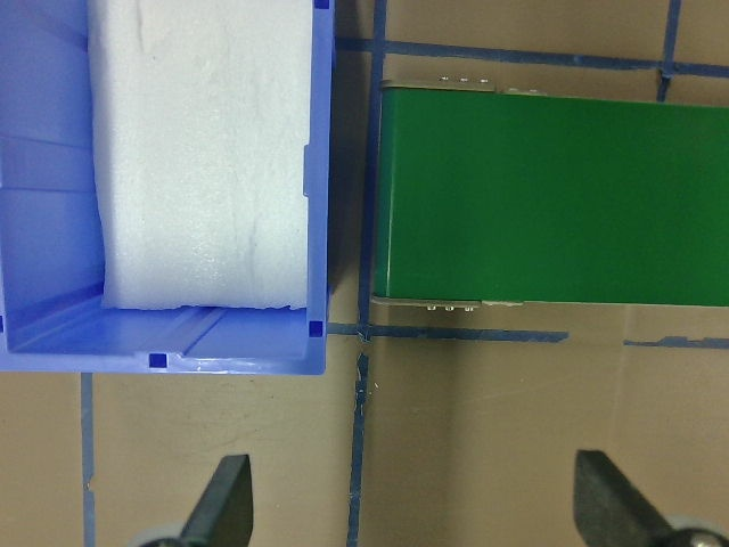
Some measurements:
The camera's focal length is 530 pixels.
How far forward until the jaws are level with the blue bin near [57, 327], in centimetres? About 20.3 cm, forward only.
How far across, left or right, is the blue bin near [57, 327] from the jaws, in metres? Roughly 0.228 m left.
